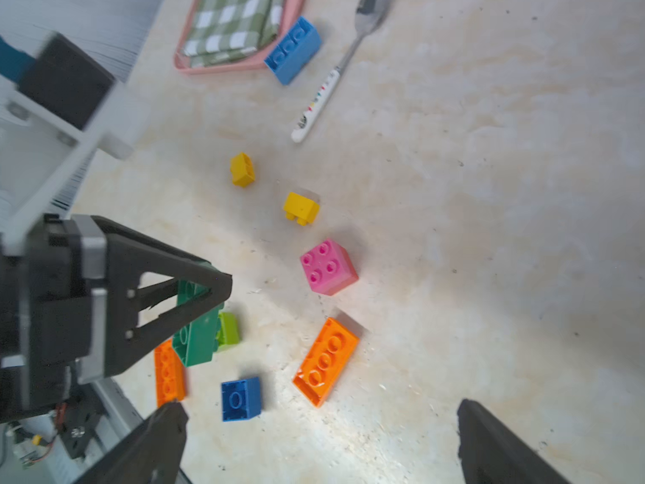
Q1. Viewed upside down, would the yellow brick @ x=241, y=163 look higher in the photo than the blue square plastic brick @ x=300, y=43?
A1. Yes.

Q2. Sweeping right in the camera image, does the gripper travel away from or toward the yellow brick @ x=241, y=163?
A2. Away from.

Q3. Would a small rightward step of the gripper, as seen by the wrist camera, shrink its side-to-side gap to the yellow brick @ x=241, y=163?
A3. No.

